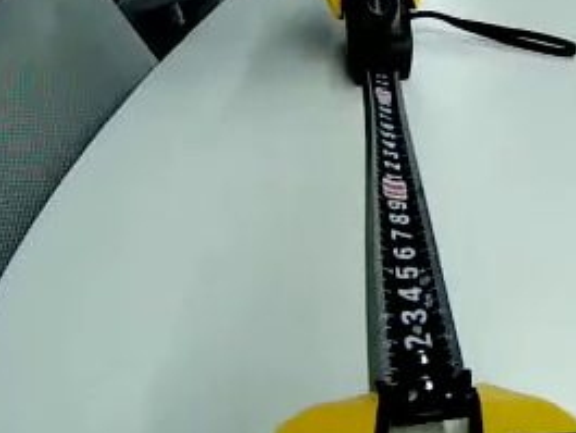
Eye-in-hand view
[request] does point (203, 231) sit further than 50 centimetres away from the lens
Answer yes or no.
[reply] No
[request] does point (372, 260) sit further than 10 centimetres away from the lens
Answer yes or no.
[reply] Yes
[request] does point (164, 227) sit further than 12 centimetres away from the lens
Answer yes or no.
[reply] Yes
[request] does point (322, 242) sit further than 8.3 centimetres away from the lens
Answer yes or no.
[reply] Yes
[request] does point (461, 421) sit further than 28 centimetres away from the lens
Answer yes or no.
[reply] No
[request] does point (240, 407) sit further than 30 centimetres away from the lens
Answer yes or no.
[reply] No
